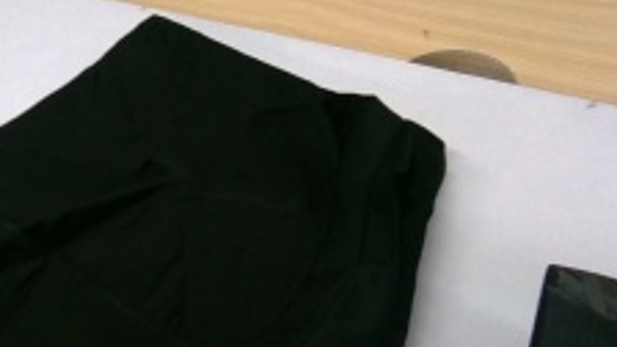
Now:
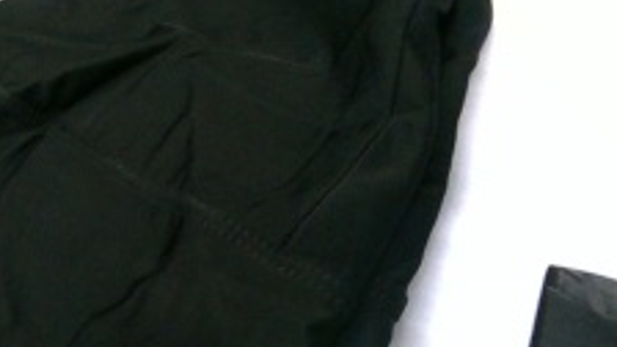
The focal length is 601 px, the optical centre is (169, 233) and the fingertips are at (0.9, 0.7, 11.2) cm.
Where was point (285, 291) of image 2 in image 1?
out of view
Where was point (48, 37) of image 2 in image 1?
[50, 166]
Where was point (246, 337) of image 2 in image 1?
out of view
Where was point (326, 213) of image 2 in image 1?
out of view
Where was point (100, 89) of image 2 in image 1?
[99, 224]
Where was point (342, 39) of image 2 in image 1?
[316, 189]
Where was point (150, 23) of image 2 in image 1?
[143, 155]
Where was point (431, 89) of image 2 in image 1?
[392, 246]
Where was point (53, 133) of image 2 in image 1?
[57, 264]
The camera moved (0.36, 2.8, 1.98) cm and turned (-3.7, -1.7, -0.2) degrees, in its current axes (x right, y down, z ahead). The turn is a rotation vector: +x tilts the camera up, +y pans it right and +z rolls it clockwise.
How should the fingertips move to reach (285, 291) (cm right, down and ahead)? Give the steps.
Same point in image 1: out of view, so can't triangulate
Depth ≈ 12.8 cm
Right of the camera = (x - centre x) · depth / focal length = (285 - 169) · 12.8 / 601 = 2.5 cm
Down from the camera = (y - centre y) · depth / focal length = (291 - 233) · 12.8 / 601 = 1.2 cm
From the fingertips = (right, down, depth) - fingertips = (2.5, 1.2, 12.8) - (0.9, 0.7, 11.2) = (1.6, 0.5, 1.6) cm
Would closing now pinch that exact spot? maybe
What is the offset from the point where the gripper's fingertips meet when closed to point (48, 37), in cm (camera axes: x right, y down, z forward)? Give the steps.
Same point in image 1: (50, 166)
Lens distortion: small
Corrected for the turn = (50, 166) rotated by (3.7, 1.7, 0.2) degrees = (68, 126)
Disparity in y = 126 - 37 = 89 px
Pixels from centre = 126 - 233 = -107 px
Depth = (focal length · move down - pixels from centre · move ahead) / disparity = (601 · 2.8 - (-107) · 1.98) / 89 = (1682.8 - (-211.86)) / 89 = 1894.66 / 89 = 21.3 cm
Right of the camera = (x - centre x) · depth / focal length = (48 - 169) · 21.3 / 601 = -4.3 cm
Down from the camera = (y - centre y) · depth / focal length = (37 - 233) · 21.3 / 601 = -6.9 cm
From the fingertips = (right, down, depth) - fingertips = (-4.3, -6.9, 21.3) - (0.9, 0.7, 11.2) = (-5.2, -7.6, 10.1) cm
Would closing now pinch that exact spot? no
